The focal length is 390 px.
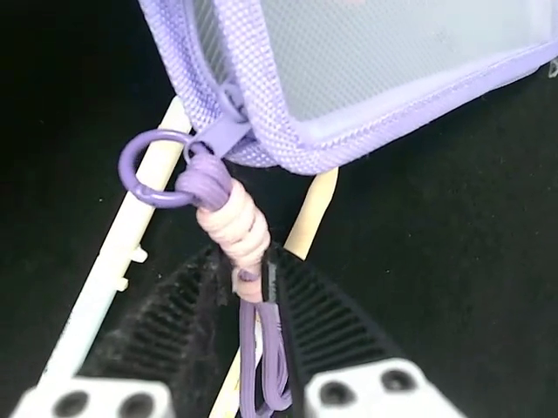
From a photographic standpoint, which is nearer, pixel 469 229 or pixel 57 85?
pixel 57 85

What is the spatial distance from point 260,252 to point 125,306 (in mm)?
76

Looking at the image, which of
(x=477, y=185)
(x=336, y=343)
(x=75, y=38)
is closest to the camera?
(x=336, y=343)

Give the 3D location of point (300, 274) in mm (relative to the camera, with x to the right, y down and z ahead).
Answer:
(8, 20, 115)

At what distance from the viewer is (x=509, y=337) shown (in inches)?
9.02

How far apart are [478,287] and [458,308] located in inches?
0.65

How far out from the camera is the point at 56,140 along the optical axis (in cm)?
15.4

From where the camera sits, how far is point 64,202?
0.514 feet

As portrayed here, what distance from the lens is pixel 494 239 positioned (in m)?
0.220

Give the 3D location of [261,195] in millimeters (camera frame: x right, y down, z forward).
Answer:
(-6, -4, 179)

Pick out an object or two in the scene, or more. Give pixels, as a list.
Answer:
- zipper cord [231, 218]

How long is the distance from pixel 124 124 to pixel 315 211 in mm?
90

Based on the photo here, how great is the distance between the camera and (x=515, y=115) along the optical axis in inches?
8.48

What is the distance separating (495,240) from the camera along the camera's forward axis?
0.722ft

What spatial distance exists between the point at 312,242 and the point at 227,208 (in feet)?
0.272

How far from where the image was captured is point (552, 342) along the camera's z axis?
239mm

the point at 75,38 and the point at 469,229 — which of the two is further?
the point at 469,229

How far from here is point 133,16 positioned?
0.157 metres
